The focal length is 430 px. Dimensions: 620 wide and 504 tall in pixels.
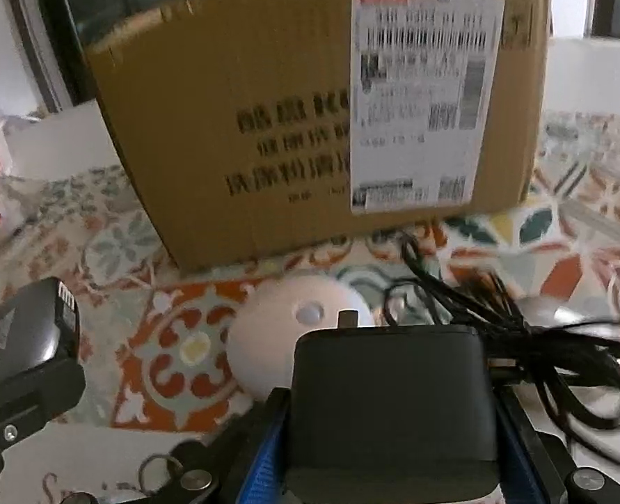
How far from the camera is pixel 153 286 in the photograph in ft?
0.920

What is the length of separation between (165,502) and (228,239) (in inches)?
7.72

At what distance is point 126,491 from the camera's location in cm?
17.7

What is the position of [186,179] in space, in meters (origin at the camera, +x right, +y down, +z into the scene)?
(-0.068, -0.039, 0.226)

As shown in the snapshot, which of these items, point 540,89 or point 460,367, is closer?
point 460,367

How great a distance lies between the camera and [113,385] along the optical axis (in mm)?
227

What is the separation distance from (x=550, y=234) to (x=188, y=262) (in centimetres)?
23.1

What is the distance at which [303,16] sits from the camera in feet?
0.575

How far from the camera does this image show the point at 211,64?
0.608 ft

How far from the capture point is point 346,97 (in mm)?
202

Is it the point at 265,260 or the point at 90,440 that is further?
the point at 265,260

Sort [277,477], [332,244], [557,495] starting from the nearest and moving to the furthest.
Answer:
[557,495]
[277,477]
[332,244]

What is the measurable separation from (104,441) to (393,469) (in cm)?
18.4

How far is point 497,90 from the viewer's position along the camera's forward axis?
0.200 metres

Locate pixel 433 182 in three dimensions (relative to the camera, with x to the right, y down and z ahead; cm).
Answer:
(7.0, -4.1, 23.8)

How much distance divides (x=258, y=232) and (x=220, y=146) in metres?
0.061

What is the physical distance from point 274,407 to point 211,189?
0.153 metres

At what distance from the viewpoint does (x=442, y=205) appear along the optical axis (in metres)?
0.251

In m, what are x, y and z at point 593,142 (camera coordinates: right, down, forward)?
(0.245, -0.104, 0.312)

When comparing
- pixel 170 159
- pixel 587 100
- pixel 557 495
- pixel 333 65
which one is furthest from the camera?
pixel 587 100

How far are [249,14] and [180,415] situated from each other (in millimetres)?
195

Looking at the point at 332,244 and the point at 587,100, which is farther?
the point at 587,100

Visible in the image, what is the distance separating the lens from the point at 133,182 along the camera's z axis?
0.741ft
